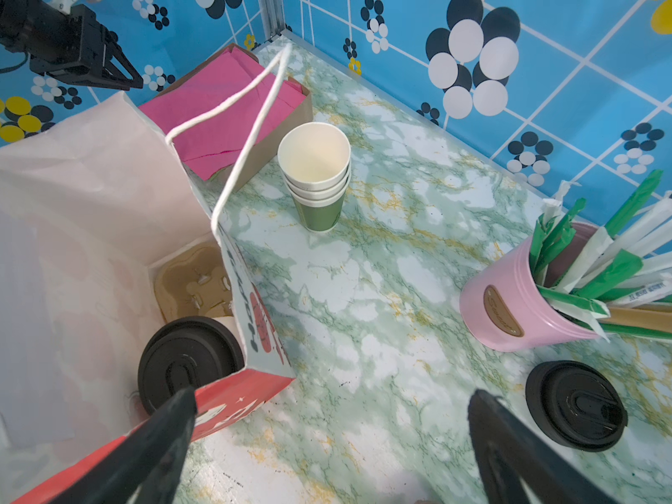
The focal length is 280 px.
From the tips of the fingers, how far is it to the black lid located at (575, 405) (mm)? No need to be exact. Leave out the unit. Answer: 384
